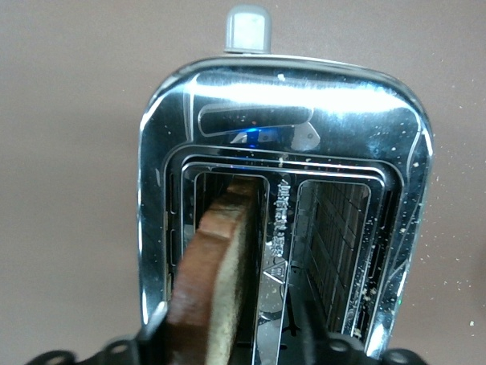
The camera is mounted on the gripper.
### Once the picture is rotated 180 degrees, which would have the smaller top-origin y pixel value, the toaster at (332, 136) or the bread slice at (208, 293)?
the bread slice

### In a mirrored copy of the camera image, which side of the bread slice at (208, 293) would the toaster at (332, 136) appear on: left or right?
left

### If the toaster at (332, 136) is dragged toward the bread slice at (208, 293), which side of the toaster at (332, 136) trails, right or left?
right

